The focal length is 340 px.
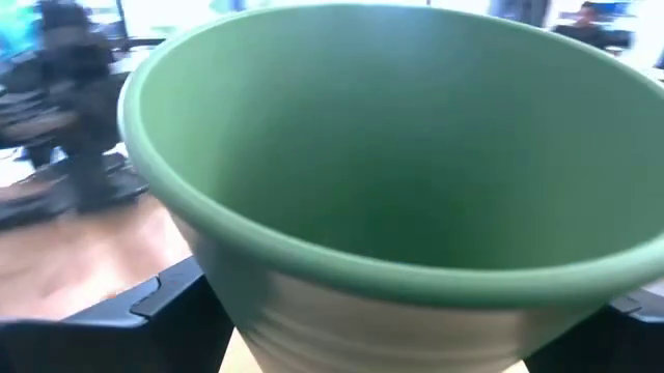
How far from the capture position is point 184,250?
0.448 m

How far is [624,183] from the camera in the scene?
0.217ft

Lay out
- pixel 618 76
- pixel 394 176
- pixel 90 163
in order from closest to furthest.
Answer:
pixel 618 76
pixel 394 176
pixel 90 163

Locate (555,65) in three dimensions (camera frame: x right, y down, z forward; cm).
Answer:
(5.3, -3.0, 8.1)

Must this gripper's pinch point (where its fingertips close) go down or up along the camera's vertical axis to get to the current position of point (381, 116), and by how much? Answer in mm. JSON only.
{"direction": "up", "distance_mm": 41}

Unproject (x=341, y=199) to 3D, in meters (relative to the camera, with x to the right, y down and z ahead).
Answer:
(0.002, 0.004, 0.118)

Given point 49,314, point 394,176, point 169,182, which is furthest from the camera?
point 49,314

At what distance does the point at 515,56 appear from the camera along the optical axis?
0.284 ft

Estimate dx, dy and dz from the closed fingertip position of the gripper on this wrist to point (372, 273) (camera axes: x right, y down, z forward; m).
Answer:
(-0.007, -0.009, -0.071)

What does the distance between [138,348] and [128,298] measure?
0.013 meters

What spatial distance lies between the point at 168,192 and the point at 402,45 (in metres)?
0.078

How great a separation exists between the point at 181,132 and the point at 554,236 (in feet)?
0.293

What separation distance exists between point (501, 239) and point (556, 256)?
0.063 ft

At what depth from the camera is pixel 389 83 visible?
0.100 metres

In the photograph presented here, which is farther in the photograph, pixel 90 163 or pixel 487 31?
pixel 90 163

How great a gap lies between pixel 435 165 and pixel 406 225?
0.025m

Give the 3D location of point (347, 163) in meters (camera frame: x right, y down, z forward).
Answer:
(0.003, -0.008, 0.112)

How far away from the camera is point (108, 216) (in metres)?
0.512

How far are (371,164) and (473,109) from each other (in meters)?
0.035

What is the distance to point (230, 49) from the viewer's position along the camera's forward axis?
0.260 feet

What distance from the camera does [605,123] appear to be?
0.073 m

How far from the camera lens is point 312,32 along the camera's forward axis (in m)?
0.092

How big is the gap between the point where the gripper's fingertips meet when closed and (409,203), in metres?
0.020

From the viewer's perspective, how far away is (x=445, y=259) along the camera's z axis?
11.4 centimetres

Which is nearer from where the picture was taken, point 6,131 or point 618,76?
point 618,76

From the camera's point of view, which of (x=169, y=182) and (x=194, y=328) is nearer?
(x=169, y=182)

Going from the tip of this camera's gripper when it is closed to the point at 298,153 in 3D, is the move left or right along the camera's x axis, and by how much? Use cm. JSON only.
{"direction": "left", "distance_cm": 2.3}
